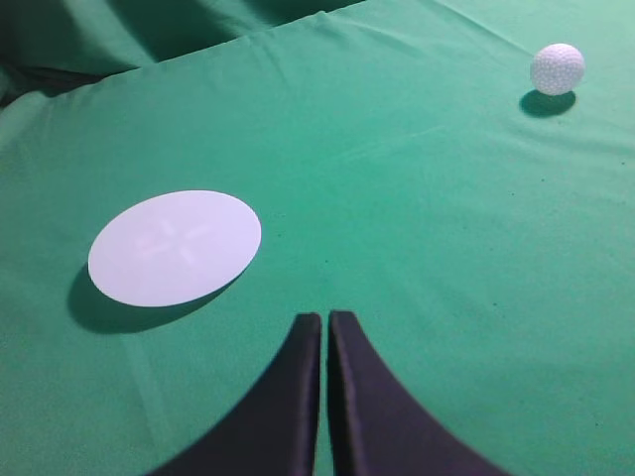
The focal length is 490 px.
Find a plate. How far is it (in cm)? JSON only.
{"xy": [175, 248], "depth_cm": 34.0}
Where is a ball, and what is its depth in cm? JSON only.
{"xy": [558, 68], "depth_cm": 38.2}
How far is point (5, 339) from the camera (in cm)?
31.4
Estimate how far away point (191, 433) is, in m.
0.240
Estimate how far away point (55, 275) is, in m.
0.355
